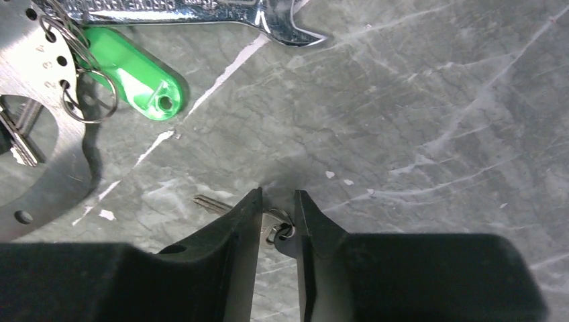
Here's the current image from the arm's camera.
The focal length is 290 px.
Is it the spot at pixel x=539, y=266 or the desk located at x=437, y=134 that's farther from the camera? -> spot at pixel x=539, y=266
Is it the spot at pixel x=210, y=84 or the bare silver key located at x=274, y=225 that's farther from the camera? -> bare silver key located at x=274, y=225
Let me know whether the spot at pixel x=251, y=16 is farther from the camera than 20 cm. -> no
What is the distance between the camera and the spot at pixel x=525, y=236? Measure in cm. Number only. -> 16.6
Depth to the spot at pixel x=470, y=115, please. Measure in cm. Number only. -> 13.8
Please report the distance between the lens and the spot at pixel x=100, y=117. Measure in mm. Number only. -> 137
